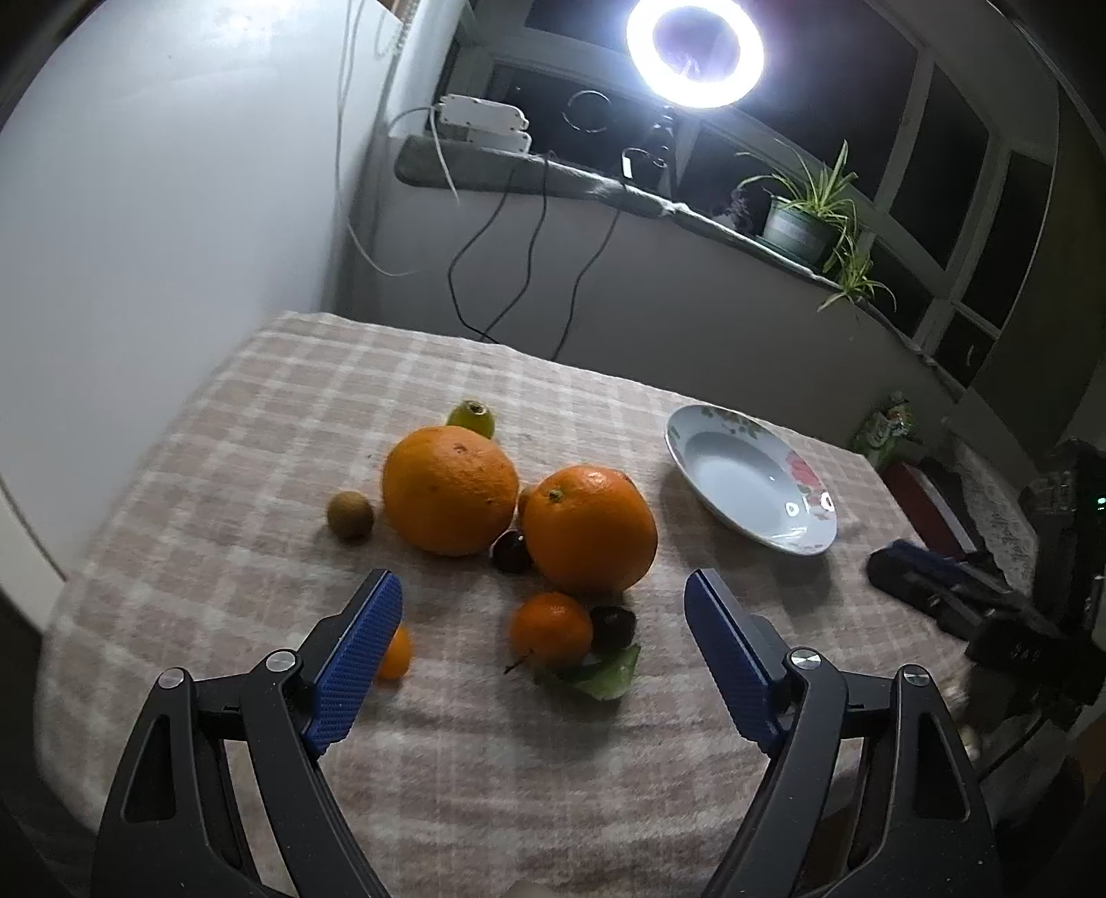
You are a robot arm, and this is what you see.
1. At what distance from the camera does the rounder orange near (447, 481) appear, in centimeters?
20.0
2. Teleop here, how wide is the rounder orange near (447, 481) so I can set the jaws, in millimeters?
70
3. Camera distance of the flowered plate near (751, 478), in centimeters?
36.3
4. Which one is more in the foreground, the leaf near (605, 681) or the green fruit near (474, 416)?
leaf
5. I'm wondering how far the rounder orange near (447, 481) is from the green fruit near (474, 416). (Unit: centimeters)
9.5
